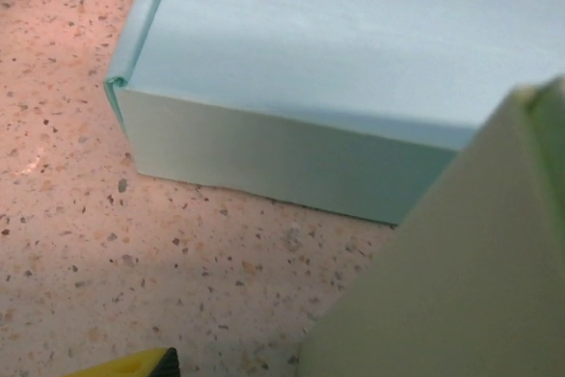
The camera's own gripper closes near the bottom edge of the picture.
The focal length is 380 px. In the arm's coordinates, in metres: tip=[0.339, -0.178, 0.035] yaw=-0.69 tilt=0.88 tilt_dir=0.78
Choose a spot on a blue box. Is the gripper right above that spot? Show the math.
Blue box: pixel (266, 154)
Spot straight below the gripper: (252, 372)
Offset right in the image: about 0.002 m
Offset up in the image: about 0.062 m
Image right, in the arm's axes = (cos(yaw), sin(yaw)) = (cos(-0.69), sin(-0.69)) = (0.771, -0.637)
Image up, in the arm's axes = (-sin(yaw), cos(yaw)) = (0.637, 0.771)
Move = offset right * image right + offset up * image up = 0.002 * (0.771, -0.637) + 0.062 * (0.637, 0.771) = (0.041, 0.047) m
Goal = tip + move = (0.339, -0.178) + (0.041, 0.047) = (0.380, -0.131) m
Distance to move = sqrt(0.041^2 + 0.047^2) = 0.062 m
Lined up (within 0.02 m)? 0.062 >= 0.02, so no
